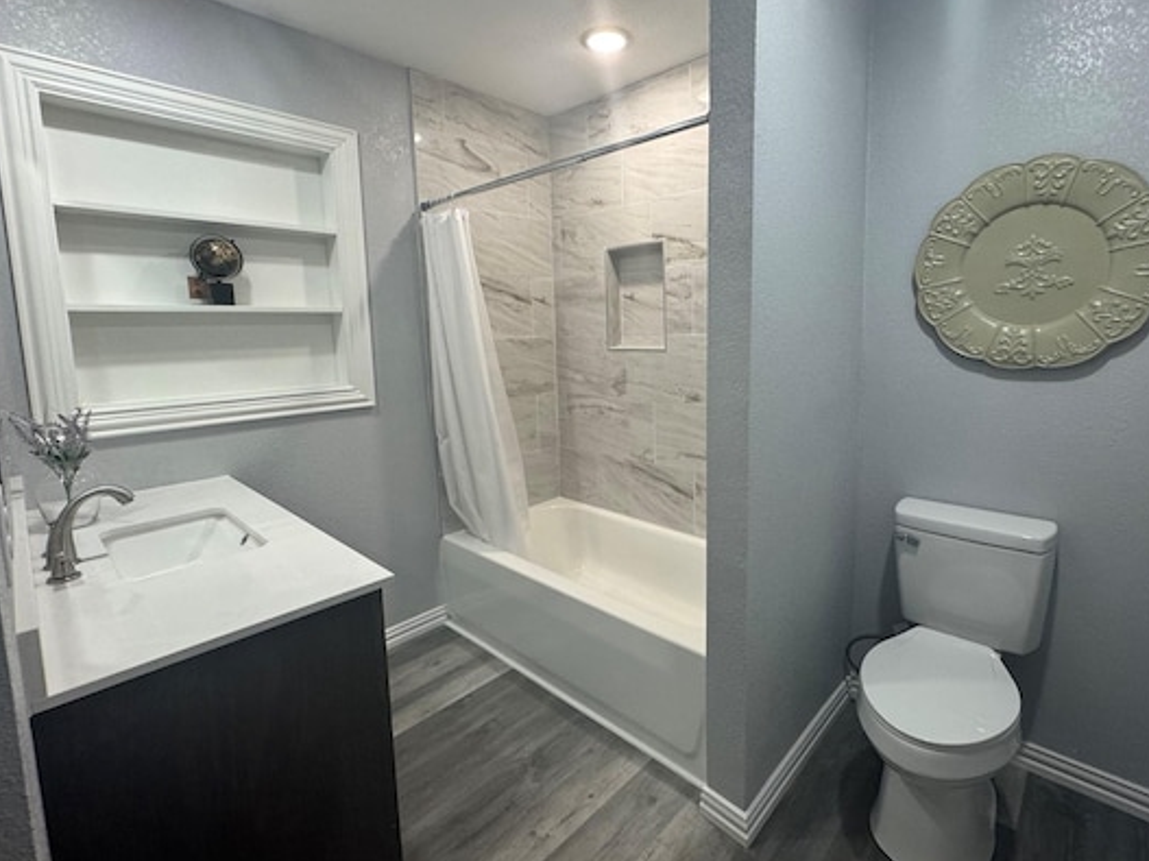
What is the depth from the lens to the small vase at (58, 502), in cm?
165.1
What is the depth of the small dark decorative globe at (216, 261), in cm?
188.4
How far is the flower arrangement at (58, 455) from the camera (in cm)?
133.2
